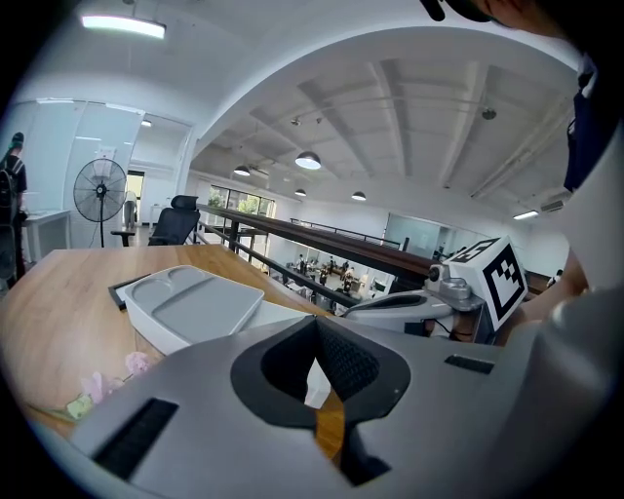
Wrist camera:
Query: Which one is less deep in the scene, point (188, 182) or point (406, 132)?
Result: I'd say point (406, 132).
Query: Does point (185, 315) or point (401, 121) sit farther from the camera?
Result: point (401, 121)
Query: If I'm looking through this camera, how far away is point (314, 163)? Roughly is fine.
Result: I'd estimate 2.7 metres.
